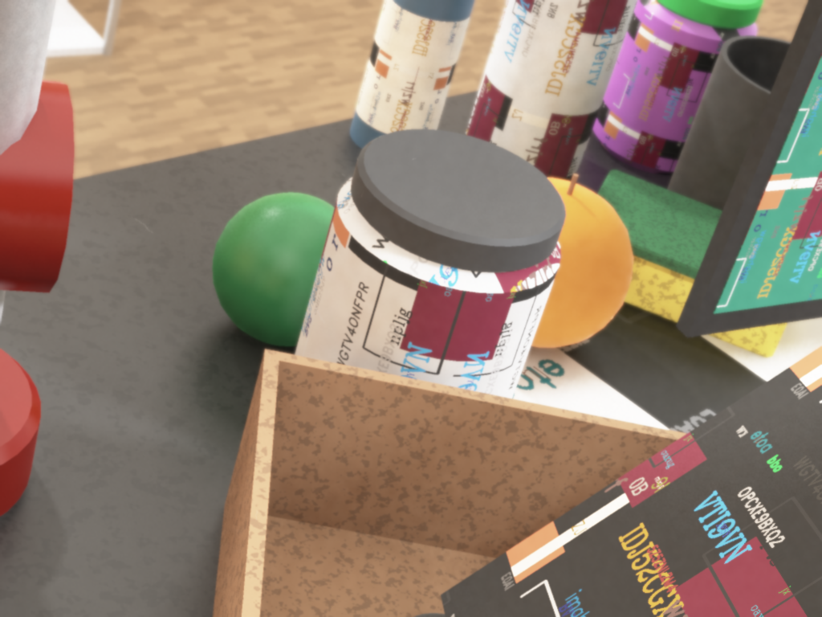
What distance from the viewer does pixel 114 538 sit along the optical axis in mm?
663

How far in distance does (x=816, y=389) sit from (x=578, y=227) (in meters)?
0.256

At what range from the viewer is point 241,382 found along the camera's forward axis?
76.2cm

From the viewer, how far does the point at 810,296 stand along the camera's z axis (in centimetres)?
75.4

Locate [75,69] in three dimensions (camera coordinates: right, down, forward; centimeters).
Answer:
(-41.8, -29.8, 224.6)

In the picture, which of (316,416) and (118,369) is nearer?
(316,416)

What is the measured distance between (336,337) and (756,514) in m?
0.214

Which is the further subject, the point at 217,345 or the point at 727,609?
the point at 217,345

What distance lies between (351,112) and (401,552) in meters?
1.687

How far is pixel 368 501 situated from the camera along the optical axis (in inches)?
27.08

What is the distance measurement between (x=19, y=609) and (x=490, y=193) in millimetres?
228

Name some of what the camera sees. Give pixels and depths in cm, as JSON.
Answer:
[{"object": "jar", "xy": [436, 263], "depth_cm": 65.3}]

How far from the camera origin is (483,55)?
259.8 centimetres

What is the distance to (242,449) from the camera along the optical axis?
0.662 meters

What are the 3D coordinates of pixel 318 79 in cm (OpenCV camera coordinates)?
(-12.3, -30.4, 239.5)

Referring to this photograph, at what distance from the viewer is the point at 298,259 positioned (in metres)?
0.750

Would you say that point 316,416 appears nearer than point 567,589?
No

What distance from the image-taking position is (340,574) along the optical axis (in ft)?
2.210
